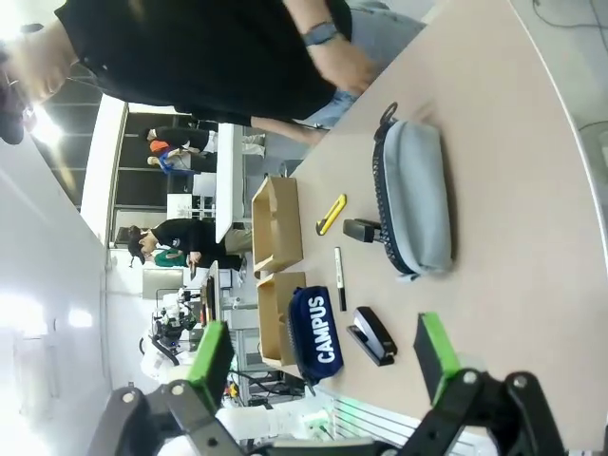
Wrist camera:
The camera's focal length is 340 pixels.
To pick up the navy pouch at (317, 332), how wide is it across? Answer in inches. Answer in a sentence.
The navy pouch at (317, 332) measures 3.9 in across.

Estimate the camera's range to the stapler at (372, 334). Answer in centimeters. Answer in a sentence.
The estimated depth of the stapler at (372, 334) from the camera is 55.2 cm.

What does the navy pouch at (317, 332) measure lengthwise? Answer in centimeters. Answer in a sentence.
A ruler laid along the navy pouch at (317, 332) would read about 20.8 cm.

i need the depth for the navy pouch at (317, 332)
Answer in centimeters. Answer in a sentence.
The estimated depth of the navy pouch at (317, 332) from the camera is 72.5 cm.

